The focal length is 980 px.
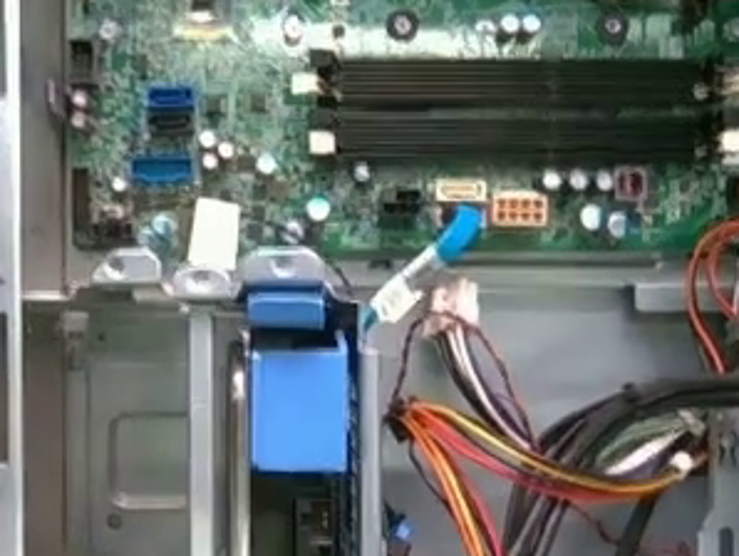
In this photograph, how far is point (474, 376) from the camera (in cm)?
34.4

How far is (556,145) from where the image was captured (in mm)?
360

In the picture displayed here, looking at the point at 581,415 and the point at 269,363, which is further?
the point at 581,415

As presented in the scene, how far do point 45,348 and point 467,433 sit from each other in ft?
0.480

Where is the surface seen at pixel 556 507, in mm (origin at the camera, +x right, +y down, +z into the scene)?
(60, 74, 320)

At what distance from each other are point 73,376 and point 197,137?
100mm

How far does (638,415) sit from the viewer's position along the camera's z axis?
32.3 centimetres

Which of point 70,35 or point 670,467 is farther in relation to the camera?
point 70,35

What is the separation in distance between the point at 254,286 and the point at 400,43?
17.6 cm

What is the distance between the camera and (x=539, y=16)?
36.8 cm

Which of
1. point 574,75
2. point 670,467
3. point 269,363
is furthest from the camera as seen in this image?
point 574,75

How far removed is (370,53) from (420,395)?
12.6cm

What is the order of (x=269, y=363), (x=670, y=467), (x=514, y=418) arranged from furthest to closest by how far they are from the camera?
(x=514, y=418) > (x=670, y=467) > (x=269, y=363)

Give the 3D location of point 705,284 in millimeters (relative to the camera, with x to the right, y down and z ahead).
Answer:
(118, 3, 363)

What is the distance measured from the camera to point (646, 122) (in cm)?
36.4

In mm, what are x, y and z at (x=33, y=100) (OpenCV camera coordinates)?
(-109, -57, 312)

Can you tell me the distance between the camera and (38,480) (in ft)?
1.008

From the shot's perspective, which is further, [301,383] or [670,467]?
[670,467]

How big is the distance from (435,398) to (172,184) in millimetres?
124

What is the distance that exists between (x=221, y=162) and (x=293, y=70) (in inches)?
1.65

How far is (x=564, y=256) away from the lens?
0.371m

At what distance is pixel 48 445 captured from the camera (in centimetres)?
32.8

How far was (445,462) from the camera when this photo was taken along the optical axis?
0.307 metres
